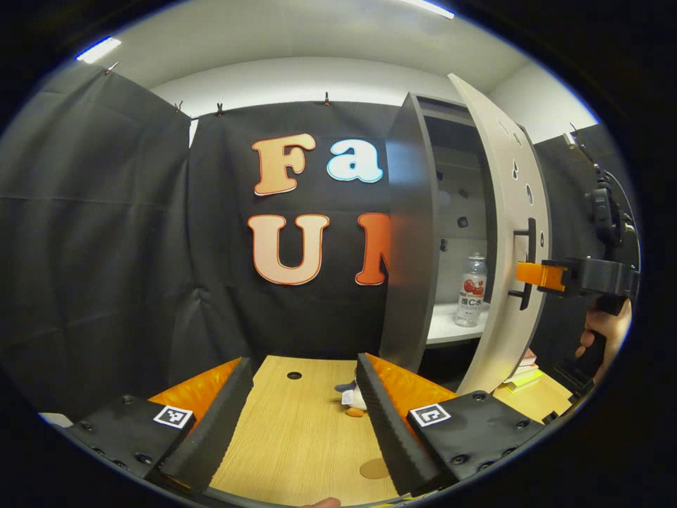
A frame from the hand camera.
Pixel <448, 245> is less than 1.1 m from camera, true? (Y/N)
Y.
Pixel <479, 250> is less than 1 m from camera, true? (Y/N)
Y.
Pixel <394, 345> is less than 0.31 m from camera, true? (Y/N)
N.
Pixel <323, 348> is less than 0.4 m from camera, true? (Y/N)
N.
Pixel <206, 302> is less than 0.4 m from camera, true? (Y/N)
N.
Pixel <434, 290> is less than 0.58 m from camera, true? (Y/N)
Y.
